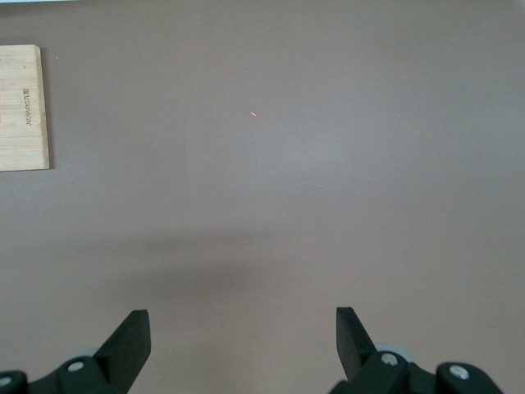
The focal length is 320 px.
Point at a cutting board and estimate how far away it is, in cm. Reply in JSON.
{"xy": [25, 151], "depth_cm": 62.5}
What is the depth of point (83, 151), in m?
0.646
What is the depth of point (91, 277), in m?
0.657
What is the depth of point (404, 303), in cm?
66.2
